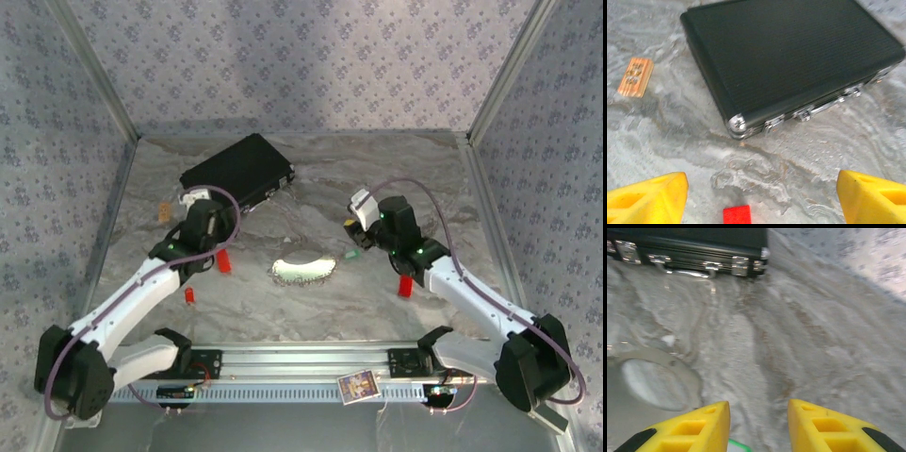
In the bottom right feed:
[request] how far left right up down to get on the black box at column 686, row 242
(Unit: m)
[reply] left 0.121 m; up 0.092 m
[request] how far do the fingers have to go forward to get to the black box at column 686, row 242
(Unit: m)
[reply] 0.283 m
